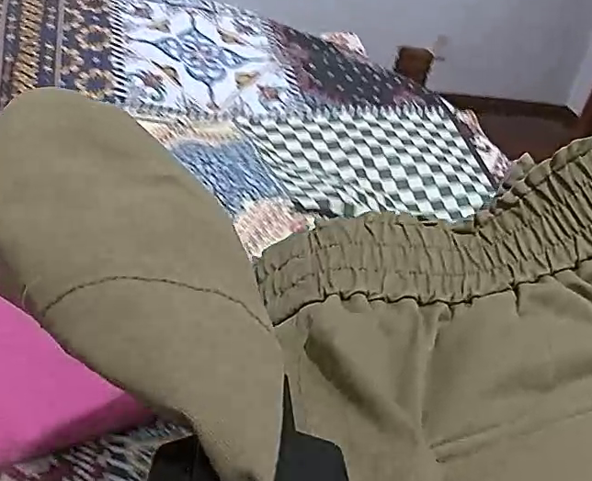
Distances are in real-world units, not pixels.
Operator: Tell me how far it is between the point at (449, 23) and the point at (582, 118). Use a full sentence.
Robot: The real-world distance between the point at (449, 23) and the point at (582, 118) is approximately 87.7 cm.
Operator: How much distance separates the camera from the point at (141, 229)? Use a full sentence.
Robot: The camera's distance to the point at (141, 229) comes out to 11.1 cm.
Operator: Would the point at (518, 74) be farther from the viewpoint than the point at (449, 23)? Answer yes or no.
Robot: yes
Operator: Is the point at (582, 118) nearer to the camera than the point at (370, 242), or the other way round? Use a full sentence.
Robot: For the point at (370, 242) versus the point at (582, 118), closer to the camera is the point at (370, 242).
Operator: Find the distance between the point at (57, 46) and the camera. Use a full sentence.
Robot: In camera coordinates, the point at (57, 46) has a depth of 54.4 cm.
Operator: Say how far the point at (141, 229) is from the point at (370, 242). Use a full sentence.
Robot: The actual distance between the point at (141, 229) and the point at (370, 242) is close to 13.5 cm.
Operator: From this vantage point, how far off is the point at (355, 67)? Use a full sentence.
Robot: From the viewpoint of this photo, the point at (355, 67) is 69.5 cm away.
